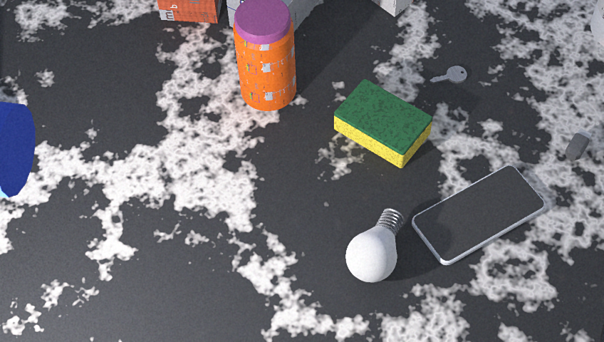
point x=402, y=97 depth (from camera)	120.2 centimeters
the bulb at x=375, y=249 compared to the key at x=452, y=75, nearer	the bulb
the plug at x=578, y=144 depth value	113.7 centimeters
